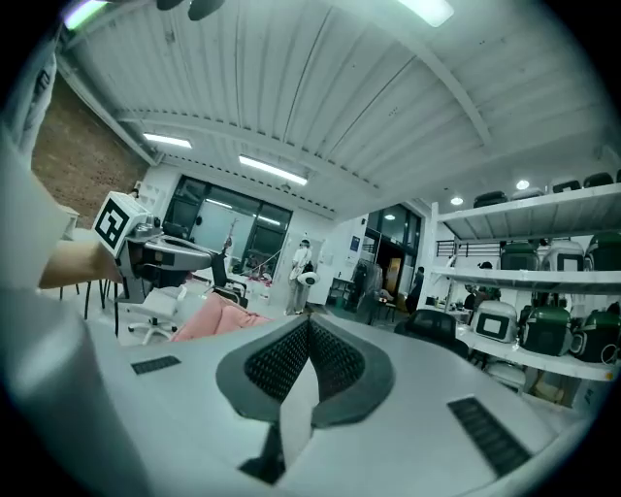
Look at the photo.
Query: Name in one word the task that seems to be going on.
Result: Unclear
Query: Quick check: how far is pixel column 181, row 293 from the pink cushion at pixel column 218, row 316? Answer in a sentence.
Result: Between pixel column 181, row 293 and the pink cushion at pixel column 218, row 316, the distance is 0.81 meters.
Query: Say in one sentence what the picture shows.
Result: A fisheye view from a gripper shows a bright workshop-like room with chairs, a pink cushioned item, people in the background, and white shelves holding backpack-like cases on the right.
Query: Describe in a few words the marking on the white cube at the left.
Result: black-and-white square fiducial marker
Query: Can you tell me which is farther away, the pink cushion at pixel column 218, row 316 or pixel column 308, row 275? Answer in a sentence.
Result: Depth comparison of the pink cushion at pixel column 218, row 316 and pixel column 308, row 275: the farther is pixel column 308, row 275.
